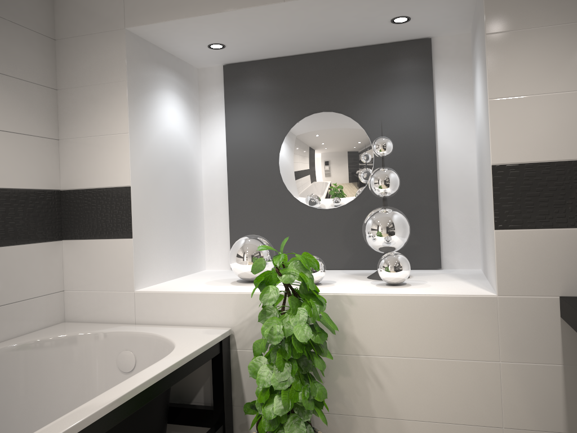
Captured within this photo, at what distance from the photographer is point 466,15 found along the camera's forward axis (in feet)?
8.78

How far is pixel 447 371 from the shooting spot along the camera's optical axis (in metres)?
2.19

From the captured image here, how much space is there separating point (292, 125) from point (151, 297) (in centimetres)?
139

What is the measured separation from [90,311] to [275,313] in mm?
1206

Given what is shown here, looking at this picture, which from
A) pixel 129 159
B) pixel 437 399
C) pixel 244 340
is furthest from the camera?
pixel 129 159

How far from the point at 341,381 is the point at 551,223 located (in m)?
1.16

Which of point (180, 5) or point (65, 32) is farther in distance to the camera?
point (65, 32)

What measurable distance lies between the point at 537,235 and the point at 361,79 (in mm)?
1492

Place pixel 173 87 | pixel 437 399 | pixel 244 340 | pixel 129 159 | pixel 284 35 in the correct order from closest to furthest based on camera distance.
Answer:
pixel 437 399 < pixel 244 340 < pixel 129 159 < pixel 284 35 < pixel 173 87

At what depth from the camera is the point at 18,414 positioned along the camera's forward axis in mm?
2281

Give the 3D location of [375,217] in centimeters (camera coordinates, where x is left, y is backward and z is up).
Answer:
(-47, -269, -10)

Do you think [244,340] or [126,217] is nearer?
[244,340]

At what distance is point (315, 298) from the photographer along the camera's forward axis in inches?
84.7

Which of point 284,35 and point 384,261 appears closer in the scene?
point 384,261

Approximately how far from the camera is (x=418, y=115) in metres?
3.02

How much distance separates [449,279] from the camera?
8.50 feet

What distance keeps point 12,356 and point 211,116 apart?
6.16ft

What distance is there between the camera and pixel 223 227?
3.42 m

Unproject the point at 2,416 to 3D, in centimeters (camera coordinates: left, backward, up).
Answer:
(127, -221, -96)

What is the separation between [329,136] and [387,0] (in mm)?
926

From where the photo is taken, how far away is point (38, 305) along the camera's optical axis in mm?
2592

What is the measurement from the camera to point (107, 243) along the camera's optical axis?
2691 mm

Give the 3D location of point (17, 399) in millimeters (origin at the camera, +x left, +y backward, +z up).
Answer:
(1239, -2286, -912)
